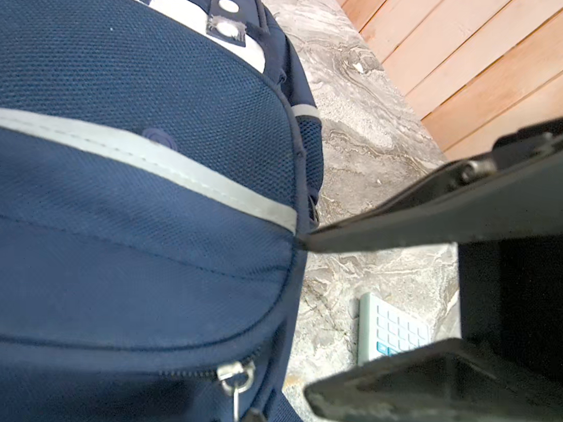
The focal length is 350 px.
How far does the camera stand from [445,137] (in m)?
0.662

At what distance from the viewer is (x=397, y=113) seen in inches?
21.91

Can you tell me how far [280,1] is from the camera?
0.501 m

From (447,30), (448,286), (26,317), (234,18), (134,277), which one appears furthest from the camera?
(447,30)

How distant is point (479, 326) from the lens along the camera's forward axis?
0.140 m

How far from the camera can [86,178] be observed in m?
0.091

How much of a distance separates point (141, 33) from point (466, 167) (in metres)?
0.138

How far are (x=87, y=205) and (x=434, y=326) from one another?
1.259 ft

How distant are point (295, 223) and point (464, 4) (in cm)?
59.3

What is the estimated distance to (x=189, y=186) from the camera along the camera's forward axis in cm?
11.1

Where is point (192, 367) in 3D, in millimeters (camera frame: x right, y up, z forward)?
(-25, -41, 91)

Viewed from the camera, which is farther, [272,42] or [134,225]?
[272,42]

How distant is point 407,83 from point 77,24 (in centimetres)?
63.0

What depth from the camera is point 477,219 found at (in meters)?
0.088

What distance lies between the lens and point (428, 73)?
0.645 m

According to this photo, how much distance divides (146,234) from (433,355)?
104 mm

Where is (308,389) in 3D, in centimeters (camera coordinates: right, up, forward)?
(0.7, -4.9, 10.0)

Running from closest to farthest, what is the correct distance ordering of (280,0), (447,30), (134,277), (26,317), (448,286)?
1. (26,317)
2. (134,277)
3. (448,286)
4. (280,0)
5. (447,30)

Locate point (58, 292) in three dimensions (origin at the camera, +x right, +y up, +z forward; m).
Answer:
(-0.054, -0.019, 0.076)

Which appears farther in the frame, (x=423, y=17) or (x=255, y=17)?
(x=423, y=17)

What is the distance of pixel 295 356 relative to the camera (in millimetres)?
268

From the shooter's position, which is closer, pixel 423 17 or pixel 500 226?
pixel 500 226

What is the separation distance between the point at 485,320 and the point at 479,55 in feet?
1.889
